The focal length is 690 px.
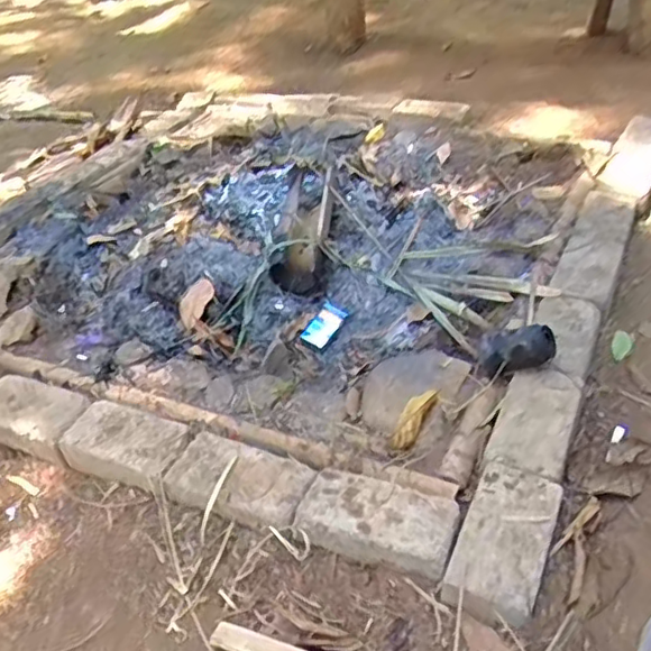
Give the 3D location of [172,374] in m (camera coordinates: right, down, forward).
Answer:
(-0.276, 0.088, 1.250)

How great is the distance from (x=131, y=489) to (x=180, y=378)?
0.751 feet

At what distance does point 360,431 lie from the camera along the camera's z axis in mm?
1097

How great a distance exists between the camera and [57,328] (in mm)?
1441

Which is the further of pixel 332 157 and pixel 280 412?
pixel 332 157

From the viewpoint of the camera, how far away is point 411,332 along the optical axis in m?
1.348

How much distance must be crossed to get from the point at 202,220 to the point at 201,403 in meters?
0.636

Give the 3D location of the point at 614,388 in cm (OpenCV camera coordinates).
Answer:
(48.2, 10.6, 115.8)

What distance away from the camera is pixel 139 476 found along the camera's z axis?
1.054m

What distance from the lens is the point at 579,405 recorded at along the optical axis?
42.22 inches

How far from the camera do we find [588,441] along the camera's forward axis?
3.469 ft

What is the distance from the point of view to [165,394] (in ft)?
3.981

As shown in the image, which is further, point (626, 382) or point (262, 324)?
point (262, 324)

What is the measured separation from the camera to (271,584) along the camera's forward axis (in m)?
0.922

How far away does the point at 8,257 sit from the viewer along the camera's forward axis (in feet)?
5.449

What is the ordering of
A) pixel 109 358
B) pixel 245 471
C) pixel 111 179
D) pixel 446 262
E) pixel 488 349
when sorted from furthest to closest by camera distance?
pixel 111 179
pixel 446 262
pixel 109 358
pixel 488 349
pixel 245 471

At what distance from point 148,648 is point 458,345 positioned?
70.7 centimetres

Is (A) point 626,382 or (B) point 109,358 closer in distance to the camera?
(A) point 626,382

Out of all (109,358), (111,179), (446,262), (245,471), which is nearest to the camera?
(245,471)

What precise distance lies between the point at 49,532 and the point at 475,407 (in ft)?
2.255

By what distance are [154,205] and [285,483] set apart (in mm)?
1124

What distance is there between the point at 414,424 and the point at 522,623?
325mm

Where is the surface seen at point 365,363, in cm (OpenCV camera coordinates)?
(7.6, 7.2, 132.9)
